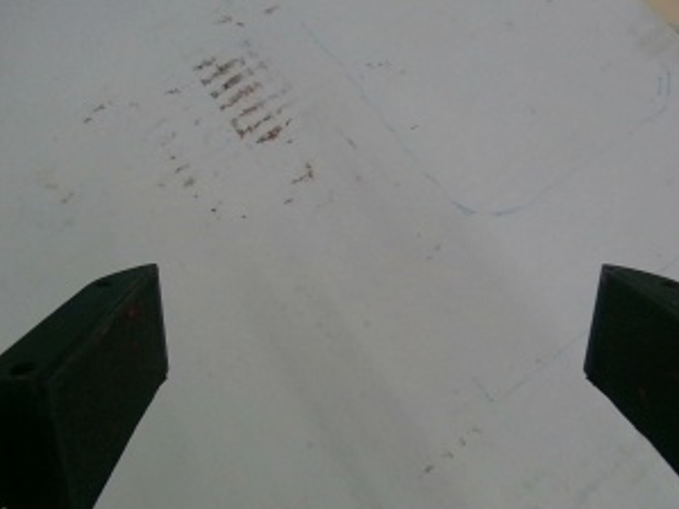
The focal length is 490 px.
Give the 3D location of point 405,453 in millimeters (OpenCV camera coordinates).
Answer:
(32, 95, 236)

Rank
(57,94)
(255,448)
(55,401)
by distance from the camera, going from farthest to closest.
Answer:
(57,94) > (255,448) > (55,401)

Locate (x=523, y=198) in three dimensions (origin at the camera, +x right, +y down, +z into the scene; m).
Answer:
(0.106, -0.032, 0.286)

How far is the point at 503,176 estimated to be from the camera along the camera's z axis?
0.291 metres

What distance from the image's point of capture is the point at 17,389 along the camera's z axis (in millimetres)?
60

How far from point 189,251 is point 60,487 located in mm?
210

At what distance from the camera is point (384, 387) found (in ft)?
0.807

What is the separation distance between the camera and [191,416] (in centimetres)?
23.7

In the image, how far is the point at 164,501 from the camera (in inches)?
8.81

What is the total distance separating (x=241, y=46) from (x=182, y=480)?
0.254 meters

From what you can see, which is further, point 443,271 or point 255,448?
point 443,271

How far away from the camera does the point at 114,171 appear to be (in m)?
0.280

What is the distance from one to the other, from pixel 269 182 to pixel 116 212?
0.086 metres

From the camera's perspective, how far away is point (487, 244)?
0.276 m

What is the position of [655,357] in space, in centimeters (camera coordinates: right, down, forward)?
(5.2, 1.7, 8.2)

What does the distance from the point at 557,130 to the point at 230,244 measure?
0.682 feet

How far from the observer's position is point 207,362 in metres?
0.246

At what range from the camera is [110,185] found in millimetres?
277

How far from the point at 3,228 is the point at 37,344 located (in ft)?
0.802

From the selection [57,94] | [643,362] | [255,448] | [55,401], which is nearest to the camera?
[55,401]

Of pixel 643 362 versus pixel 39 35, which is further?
pixel 39 35

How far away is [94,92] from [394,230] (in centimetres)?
20.1

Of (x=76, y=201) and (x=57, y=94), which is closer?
(x=76, y=201)
